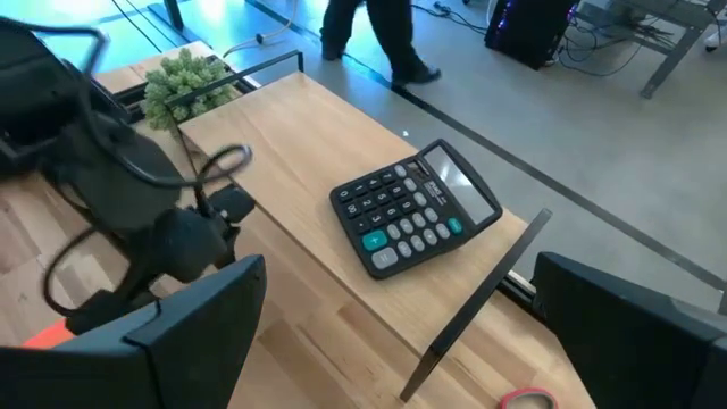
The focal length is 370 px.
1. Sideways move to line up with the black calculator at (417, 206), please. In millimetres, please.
right by 38
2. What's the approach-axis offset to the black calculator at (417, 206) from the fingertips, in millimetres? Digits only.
266
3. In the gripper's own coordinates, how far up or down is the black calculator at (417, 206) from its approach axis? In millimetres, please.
down by 80
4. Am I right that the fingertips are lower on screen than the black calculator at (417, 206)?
yes
